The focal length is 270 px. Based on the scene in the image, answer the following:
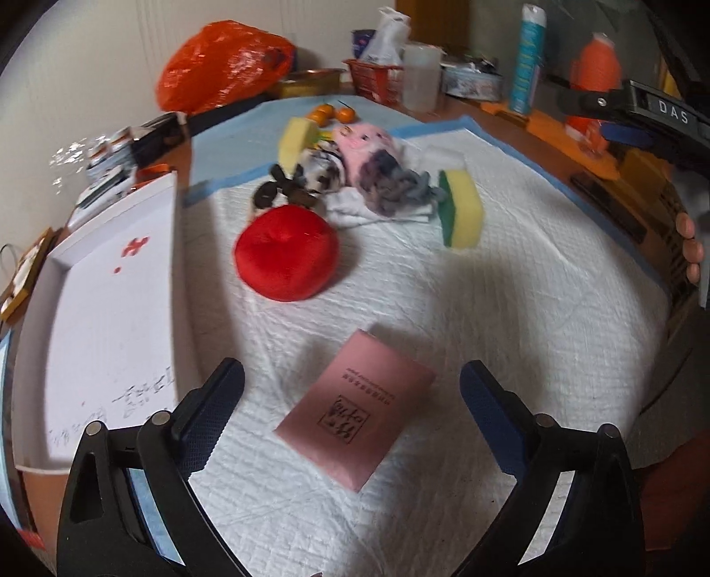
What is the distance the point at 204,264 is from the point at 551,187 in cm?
44.3

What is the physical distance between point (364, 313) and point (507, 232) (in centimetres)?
16.9

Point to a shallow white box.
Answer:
[107, 320]

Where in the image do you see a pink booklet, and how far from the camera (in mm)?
[355,417], 110 mm

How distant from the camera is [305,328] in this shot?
181 millimetres

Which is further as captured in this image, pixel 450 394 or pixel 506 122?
pixel 506 122

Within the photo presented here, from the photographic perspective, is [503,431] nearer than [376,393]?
Yes

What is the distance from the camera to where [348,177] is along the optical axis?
0.237m

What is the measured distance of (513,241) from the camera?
0.746 ft

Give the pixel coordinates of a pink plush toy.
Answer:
(364, 142)

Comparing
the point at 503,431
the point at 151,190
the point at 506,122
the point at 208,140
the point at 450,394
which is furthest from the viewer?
the point at 506,122

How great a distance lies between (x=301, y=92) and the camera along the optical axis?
1.520ft

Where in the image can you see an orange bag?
(222, 62)

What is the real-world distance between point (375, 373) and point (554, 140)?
64.6 centimetres

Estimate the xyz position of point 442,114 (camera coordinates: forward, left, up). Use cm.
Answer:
(46.0, -18.8, 36.5)

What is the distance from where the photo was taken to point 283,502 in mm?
112

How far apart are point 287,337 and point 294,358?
1.7 cm

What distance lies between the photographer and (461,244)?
0.711 feet

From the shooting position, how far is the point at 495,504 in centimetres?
10.3

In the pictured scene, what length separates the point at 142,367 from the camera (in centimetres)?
15.8

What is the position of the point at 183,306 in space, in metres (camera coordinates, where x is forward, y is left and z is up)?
(0.162, 0.116, -0.011)

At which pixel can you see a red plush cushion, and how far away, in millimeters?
(286, 253), 168 millimeters

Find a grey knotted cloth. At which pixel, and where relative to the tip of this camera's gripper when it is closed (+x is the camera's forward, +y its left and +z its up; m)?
(395, 191), offset (0.054, -0.032, 0.105)
